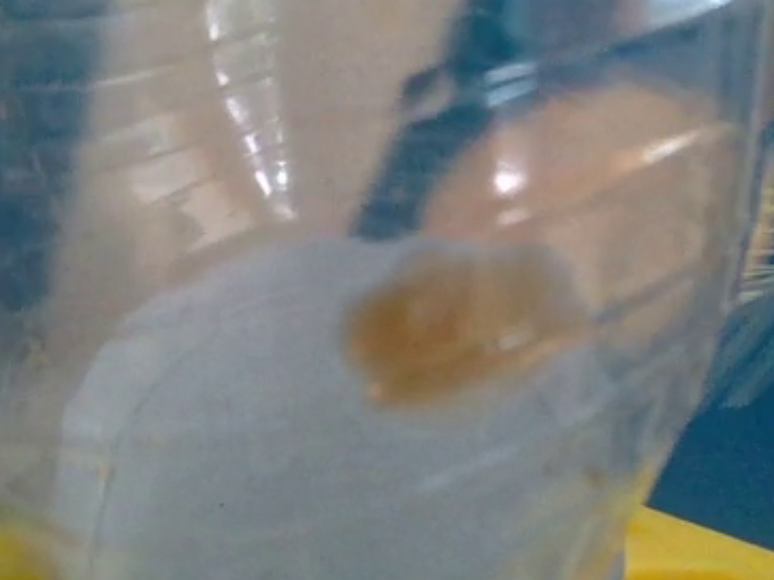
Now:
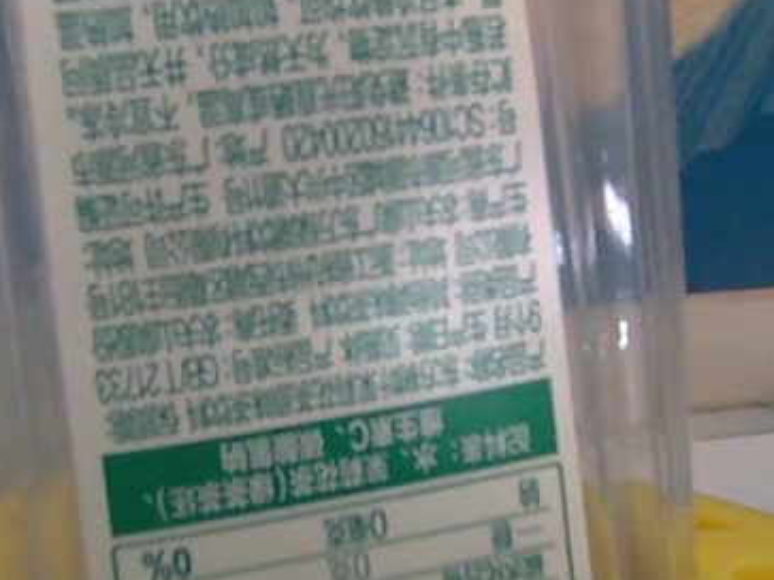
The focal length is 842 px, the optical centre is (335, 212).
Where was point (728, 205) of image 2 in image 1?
[677, 477]
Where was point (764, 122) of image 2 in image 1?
[723, 413]
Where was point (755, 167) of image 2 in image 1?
[707, 450]
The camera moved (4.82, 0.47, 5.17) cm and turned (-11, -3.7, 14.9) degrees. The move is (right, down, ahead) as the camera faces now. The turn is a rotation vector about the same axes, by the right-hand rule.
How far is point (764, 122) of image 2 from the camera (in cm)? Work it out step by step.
Match in image 1: (723, 413)
Lens distortion: small
Without the rotation = (723, 413) rotated by (11, 3.7, -14.9) degrees = (803, 139)
Disparity in x = 803 - 764 = 39 px
Pixels from centre = 803 - 335 = 468 px
Depth = (focal length * move right - pixels from centre * move ahead) / disparity = (842 * 4.82 - 468 * 5.17) / 39 = (4058.44 - 2419.56) / 39 = 1638.88 / 39 = 42.0 cm
